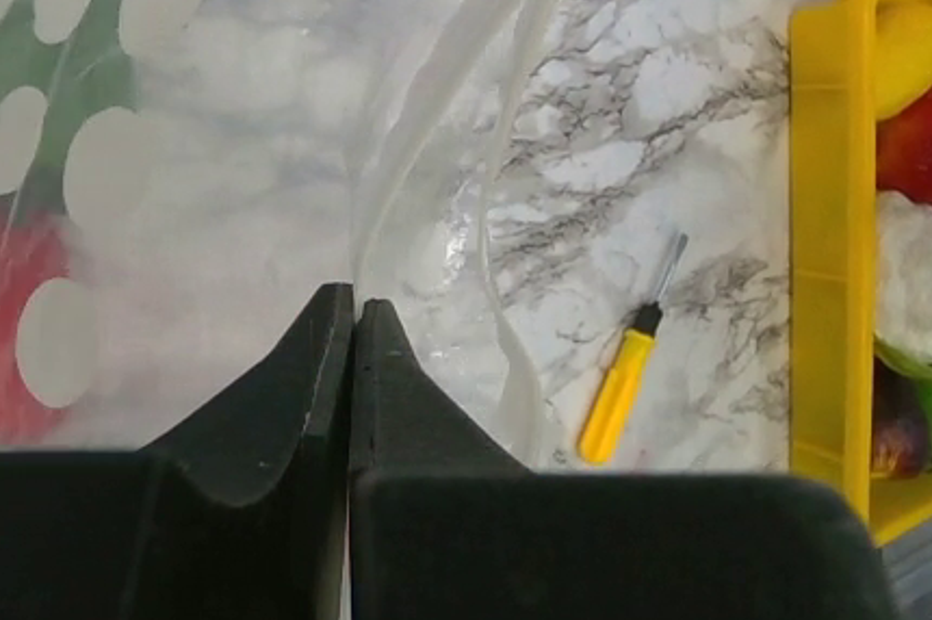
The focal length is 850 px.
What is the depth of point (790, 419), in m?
0.600
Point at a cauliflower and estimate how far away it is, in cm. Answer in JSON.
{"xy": [928, 267], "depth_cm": 52.7}
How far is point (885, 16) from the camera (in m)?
0.545
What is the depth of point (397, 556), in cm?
3.2
